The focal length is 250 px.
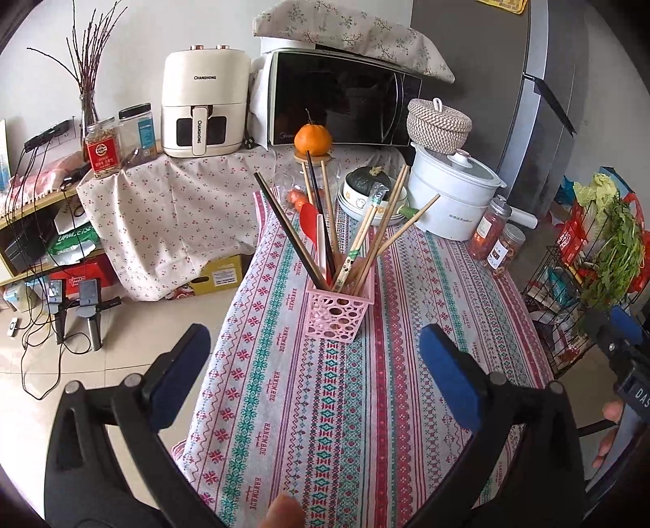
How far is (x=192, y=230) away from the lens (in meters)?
0.65

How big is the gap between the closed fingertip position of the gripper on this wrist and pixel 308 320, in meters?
0.19

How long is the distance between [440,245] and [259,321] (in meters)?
0.43

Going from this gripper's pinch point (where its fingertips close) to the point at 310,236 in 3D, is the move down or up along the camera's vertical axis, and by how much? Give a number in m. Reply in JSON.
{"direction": "up", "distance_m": 0.059}

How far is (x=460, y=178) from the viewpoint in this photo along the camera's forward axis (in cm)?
43.2

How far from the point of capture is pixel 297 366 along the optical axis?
30.0 centimetres

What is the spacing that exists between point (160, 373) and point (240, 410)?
229mm

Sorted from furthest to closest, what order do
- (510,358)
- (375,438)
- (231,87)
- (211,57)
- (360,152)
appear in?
(360,152), (231,87), (211,57), (510,358), (375,438)

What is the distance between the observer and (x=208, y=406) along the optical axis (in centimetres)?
23.5

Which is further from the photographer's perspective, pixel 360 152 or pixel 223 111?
pixel 360 152

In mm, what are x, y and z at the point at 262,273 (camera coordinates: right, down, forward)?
(-86, 30, 413)

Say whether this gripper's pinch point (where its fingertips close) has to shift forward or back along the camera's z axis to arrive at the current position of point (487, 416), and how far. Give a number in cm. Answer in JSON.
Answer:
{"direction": "back", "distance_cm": 8.2}

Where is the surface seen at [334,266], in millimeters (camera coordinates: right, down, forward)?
(27, 13, 322)

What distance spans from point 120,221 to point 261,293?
18.50 inches

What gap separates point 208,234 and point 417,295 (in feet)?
1.89

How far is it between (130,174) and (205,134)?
22.9 centimetres

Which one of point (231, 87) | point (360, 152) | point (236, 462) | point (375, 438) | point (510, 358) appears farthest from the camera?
point (360, 152)

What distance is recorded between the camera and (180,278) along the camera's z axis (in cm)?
60.6

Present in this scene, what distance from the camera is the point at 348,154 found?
27.78 inches

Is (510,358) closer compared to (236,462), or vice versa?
(236,462)

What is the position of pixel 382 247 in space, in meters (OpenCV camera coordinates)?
(0.084, -0.010, 0.300)

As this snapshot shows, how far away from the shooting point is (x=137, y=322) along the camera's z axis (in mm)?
617

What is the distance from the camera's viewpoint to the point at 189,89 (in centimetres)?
43.3

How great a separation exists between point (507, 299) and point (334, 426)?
1.452 ft

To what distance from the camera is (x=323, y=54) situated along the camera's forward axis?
444 mm

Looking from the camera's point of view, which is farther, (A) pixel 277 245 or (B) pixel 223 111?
(B) pixel 223 111

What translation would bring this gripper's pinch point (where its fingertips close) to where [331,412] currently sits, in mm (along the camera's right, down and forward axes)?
(21, 151, 124)
